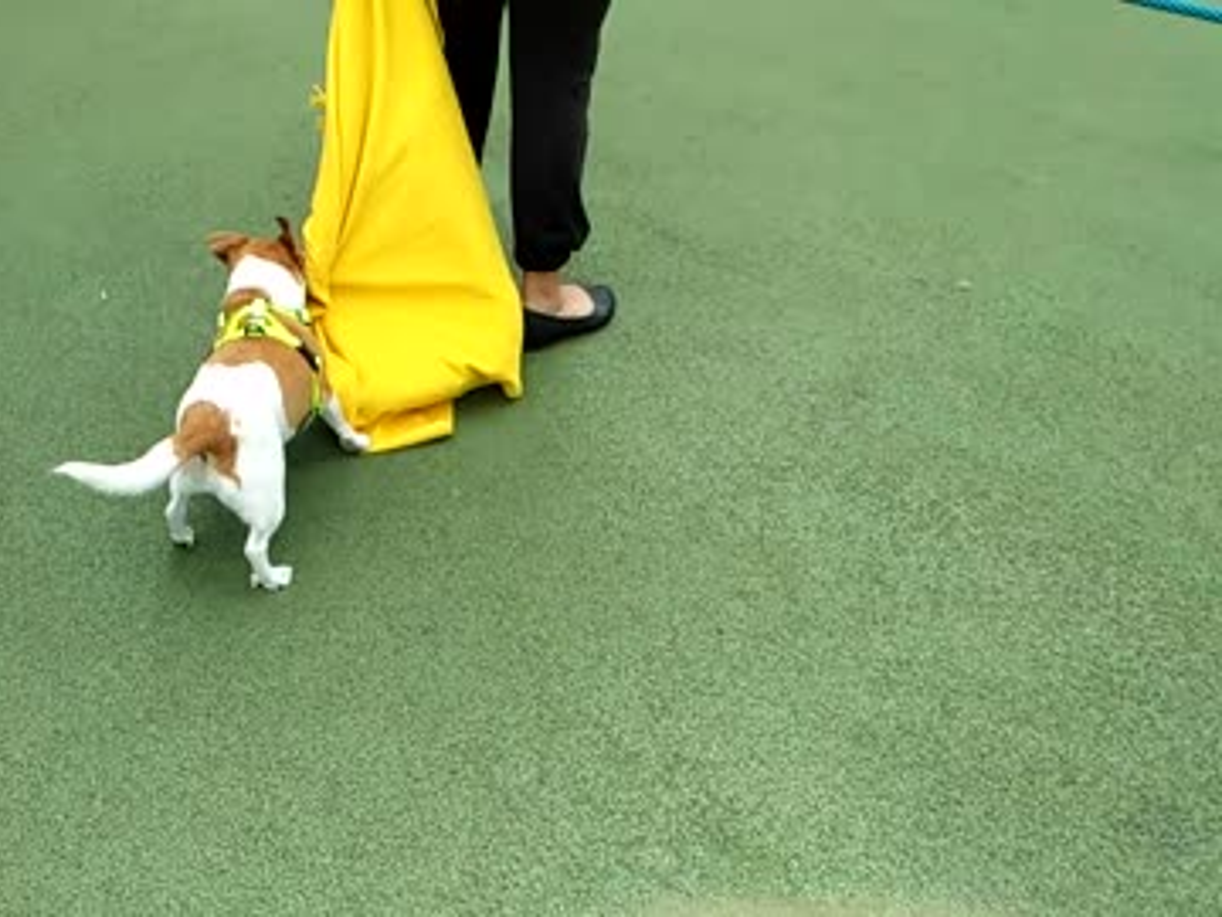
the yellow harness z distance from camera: 2.36 metres
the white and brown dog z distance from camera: 2.22 metres
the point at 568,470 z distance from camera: 2.53 metres
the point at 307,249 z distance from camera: 2.56 metres
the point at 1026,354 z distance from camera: 2.76 metres
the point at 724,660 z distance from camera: 2.26 metres
